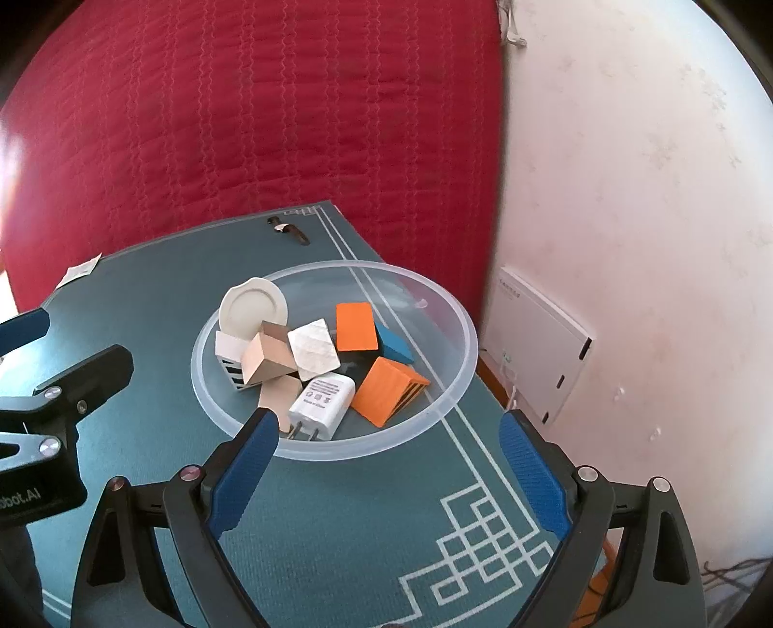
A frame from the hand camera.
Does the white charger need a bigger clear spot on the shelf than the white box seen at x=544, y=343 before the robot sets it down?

no

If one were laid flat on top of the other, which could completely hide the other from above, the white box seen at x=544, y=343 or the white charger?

the white box

